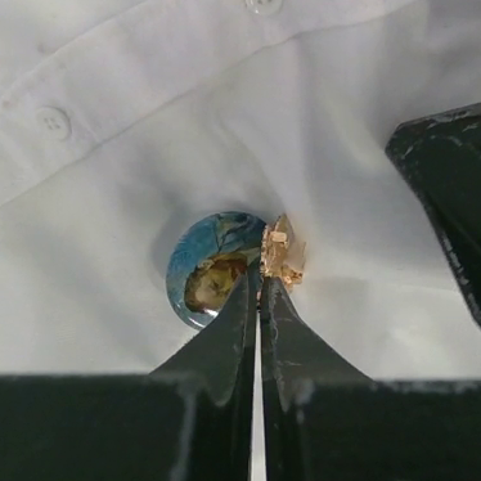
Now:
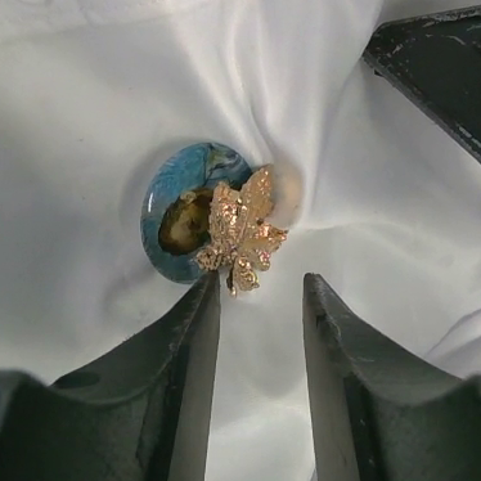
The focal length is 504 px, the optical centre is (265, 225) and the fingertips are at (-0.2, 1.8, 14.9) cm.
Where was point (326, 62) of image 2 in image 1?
[323, 121]
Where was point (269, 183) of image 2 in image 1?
[284, 230]
